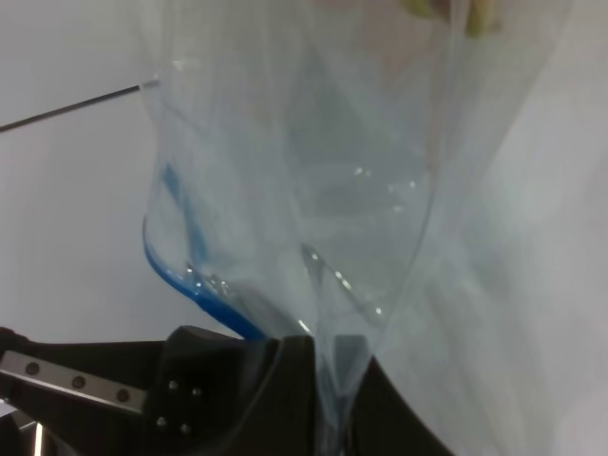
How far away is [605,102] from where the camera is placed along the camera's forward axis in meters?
0.185

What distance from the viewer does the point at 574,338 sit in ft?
0.798
